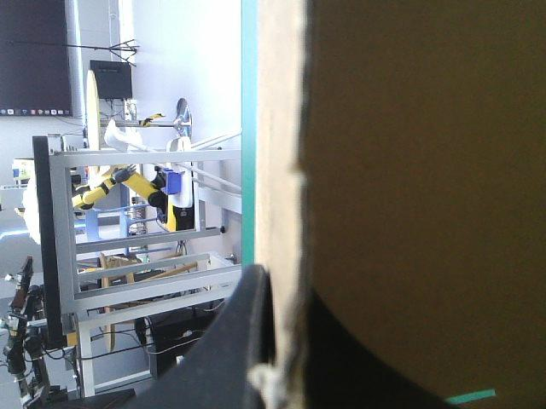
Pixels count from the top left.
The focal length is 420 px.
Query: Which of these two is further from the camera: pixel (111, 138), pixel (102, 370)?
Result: pixel (111, 138)
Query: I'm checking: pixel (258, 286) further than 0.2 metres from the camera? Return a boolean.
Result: false
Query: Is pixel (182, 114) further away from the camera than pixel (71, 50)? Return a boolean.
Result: false
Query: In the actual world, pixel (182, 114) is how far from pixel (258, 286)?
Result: roughly 3.63 metres
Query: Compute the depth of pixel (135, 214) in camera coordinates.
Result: roughly 4.45 metres
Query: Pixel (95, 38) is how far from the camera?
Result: roughly 4.97 metres
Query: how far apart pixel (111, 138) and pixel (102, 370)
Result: roughly 1.51 metres
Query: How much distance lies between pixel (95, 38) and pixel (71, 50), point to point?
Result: roughly 0.31 metres
